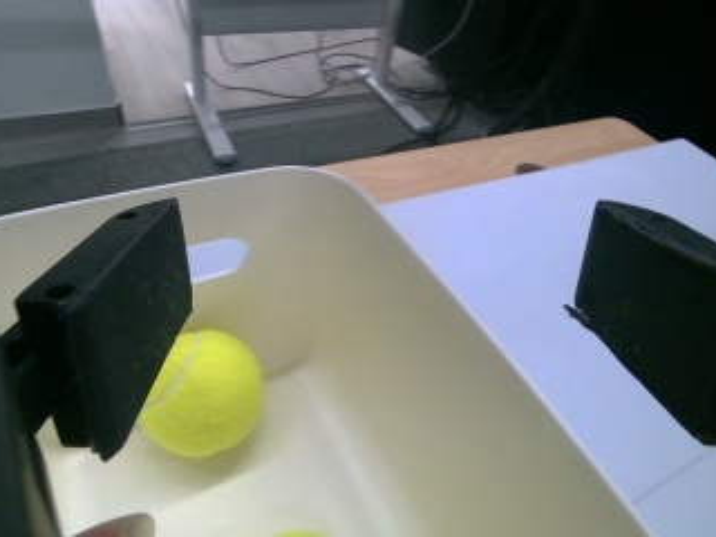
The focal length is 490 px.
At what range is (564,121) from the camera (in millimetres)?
1590

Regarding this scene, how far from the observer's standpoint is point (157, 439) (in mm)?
248

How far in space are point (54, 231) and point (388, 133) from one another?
177.8cm

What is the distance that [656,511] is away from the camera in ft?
0.933

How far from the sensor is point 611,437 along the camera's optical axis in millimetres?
315

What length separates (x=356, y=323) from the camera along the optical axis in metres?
0.263

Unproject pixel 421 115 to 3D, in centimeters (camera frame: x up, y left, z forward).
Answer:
(63.3, -26.3, 199.9)

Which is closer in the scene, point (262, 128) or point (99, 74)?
point (99, 74)

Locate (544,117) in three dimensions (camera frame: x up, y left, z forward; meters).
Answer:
(0.495, -0.612, 1.589)

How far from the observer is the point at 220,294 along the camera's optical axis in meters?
0.267

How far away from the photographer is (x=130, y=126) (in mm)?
1623

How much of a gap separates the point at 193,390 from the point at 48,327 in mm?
193

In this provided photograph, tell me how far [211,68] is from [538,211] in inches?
74.34

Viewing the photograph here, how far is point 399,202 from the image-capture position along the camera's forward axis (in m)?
0.459

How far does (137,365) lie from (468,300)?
1.073 ft

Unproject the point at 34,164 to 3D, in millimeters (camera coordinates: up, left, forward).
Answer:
(307, 953, 1402)

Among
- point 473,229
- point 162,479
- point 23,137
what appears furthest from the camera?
point 23,137

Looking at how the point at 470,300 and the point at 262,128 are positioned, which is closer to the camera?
the point at 470,300

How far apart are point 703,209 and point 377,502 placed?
0.512 m

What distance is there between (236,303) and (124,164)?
1.402 metres

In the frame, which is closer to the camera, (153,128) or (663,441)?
(663,441)

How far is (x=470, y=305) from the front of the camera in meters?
0.377

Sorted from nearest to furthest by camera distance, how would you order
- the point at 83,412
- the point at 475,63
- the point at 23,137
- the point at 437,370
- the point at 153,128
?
the point at 83,412 → the point at 437,370 → the point at 23,137 → the point at 153,128 → the point at 475,63
